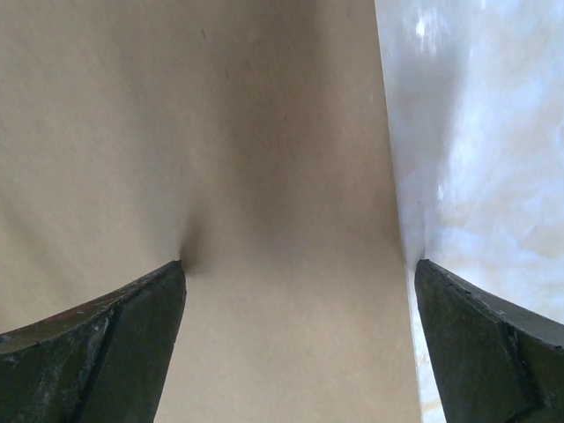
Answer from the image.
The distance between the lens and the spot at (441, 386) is 116mm.
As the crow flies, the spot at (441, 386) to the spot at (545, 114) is 92mm.
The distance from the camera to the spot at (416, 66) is 110mm.
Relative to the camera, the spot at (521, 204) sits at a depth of 128mm.
